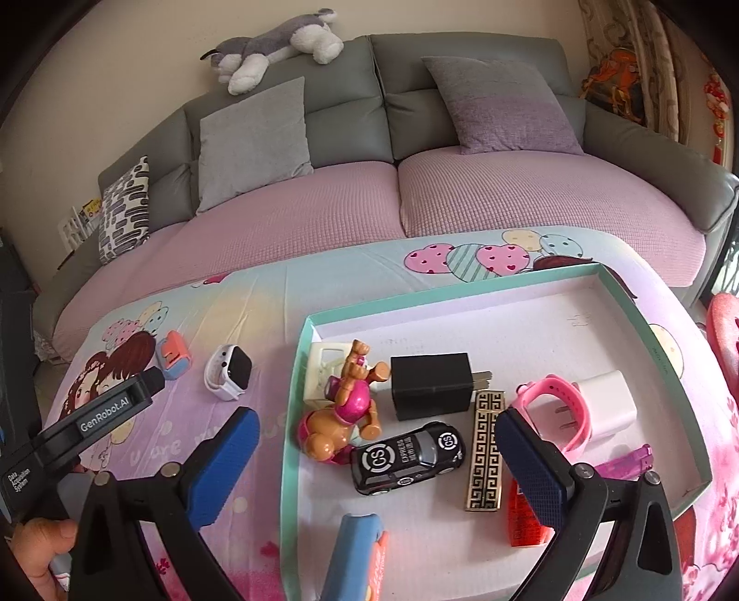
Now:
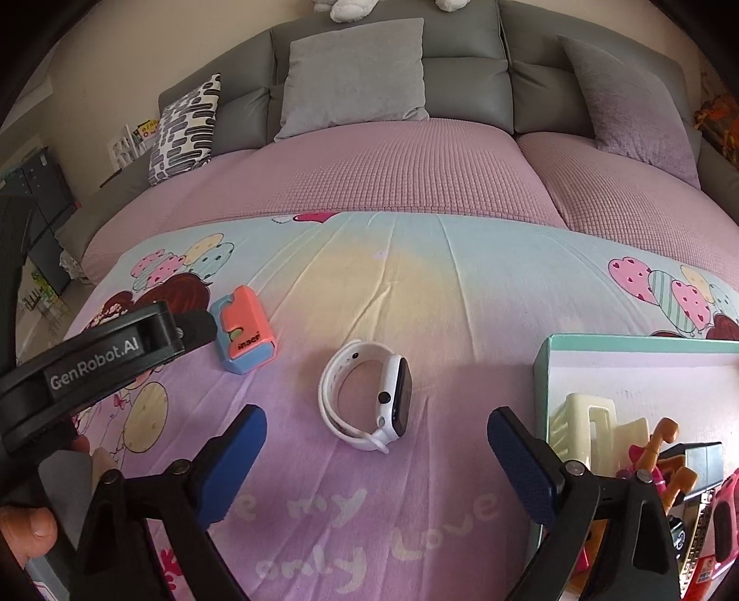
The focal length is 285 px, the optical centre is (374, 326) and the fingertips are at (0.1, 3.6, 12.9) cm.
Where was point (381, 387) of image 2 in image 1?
[224, 361]
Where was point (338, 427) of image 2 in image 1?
[211, 387]
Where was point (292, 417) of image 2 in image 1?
[196, 393]
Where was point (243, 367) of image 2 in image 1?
[173, 374]
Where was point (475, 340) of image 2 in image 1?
[286, 334]
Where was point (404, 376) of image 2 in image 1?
[235, 353]
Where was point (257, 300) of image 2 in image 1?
[180, 337]
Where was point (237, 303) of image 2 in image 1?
[169, 340]
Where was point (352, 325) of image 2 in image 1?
[227, 340]
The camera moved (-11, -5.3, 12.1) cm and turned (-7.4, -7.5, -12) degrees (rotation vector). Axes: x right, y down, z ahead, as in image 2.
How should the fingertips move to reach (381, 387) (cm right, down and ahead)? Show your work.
Match in image 1: (224, 361)
Lens distortion: too large to triangulate
Depth ≈ 13.0 cm
Right of the camera = (x - centre x) · depth / focal length = (381 - 374) · 13.0 / 285 = 0.3 cm
Down from the camera = (y - centre y) · depth / focal length = (387 - 326) · 13.0 / 285 = 2.8 cm
From the fingertips = (right, down, depth) - fingertips = (0.3, 2.8, 13.0) - (0.1, 3.6, 12.9) = (0.2, -0.8, 0.1) cm
Between the fingers? yes
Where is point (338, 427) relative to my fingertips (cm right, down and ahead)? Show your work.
Match in image 1: (211, 387)
Lens distortion: significant, but it mostly cancels in the depth
Corrected for the turn = (211, 387) rotated by (7.4, 7.5, 12) degrees = (254, 318)
Parallax in y = 318 - 427 = -109 px
Pixels from centre = 318 - 326 = -8 px
Depth = (focal length · move down - pixels from centre · move ahead) / parallax = (285 · (-5.3) - (-8) · 12.1) / (-109) = (-1510.5 - (-96.8)) / (-109) = -1413.7 / (-109) = 13.0 cm
Right of the camera ≈ -1.7 cm
Down from the camera ≈ 4.8 cm
From the fingertips = (right, down, depth) - fingertips = (-1.7, 4.8, 13.0) - (0.1, 3.6, 12.9) = (-1.8, 1.2, 0.1) cm
Between the fingers? maybe
